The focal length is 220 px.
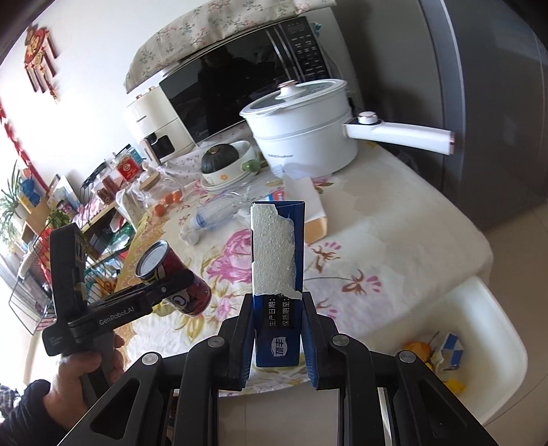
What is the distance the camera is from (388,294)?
23.0 centimetres

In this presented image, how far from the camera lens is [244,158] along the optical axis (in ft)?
1.69

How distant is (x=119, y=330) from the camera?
1.188ft

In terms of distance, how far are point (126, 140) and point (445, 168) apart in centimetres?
127.8

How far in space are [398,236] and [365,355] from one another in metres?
0.27

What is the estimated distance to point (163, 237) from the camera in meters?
0.55

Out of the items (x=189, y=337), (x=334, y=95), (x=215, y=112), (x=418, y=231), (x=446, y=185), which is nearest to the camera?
(x=418, y=231)

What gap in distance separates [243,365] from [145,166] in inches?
36.75

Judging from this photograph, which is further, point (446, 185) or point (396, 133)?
point (446, 185)

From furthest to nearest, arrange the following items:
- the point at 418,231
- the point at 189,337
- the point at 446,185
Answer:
the point at 446,185 → the point at 189,337 → the point at 418,231

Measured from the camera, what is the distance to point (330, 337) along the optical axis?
0.07m

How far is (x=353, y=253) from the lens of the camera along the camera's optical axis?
11.58 inches

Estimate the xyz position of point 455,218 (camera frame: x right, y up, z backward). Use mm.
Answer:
(277, 14, -255)

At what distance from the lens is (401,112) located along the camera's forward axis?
513 millimetres

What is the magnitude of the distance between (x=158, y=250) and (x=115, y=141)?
107.9cm

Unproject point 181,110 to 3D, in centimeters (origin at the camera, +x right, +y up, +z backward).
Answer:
(-27.1, 33.5, -55.0)

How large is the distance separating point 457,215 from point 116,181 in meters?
1.16

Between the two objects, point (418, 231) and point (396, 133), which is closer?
point (418, 231)

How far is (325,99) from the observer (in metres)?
0.34

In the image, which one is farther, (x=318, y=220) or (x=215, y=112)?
(x=215, y=112)

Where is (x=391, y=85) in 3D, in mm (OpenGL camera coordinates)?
(338, 415, -490)

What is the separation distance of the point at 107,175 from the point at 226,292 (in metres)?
0.89

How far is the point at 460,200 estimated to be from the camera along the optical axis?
0.38 meters
